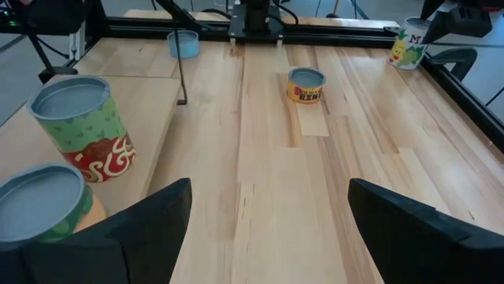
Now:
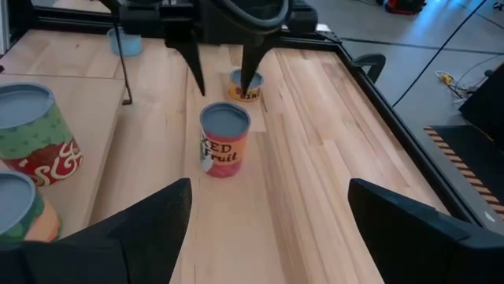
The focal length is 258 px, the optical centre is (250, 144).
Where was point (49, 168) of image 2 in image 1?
[102, 164]
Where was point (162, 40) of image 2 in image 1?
[220, 43]
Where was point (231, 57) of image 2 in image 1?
[289, 58]
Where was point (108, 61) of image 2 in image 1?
[166, 63]
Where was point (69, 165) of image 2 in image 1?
[122, 162]
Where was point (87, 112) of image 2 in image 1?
[143, 110]
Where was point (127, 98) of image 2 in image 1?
[182, 98]
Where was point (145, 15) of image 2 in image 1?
moved
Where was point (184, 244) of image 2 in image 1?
[235, 258]
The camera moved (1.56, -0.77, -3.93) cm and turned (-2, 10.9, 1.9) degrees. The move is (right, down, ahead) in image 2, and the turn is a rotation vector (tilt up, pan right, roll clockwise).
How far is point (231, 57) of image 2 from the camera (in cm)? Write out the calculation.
Match in image 1: (289, 58)
Lens distortion: small
With the camera's turn undone = (289, 58) rotated by (2, -10.9, -1.9) degrees = (237, 48)
Parallax in y = 48 - 57 = -9 px, too small to triangulate
Depth ~ 59.3 cm
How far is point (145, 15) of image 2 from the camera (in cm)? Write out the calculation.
Match in image 1: it moved, so can't triangulate
Depth ~ 22.4 cm
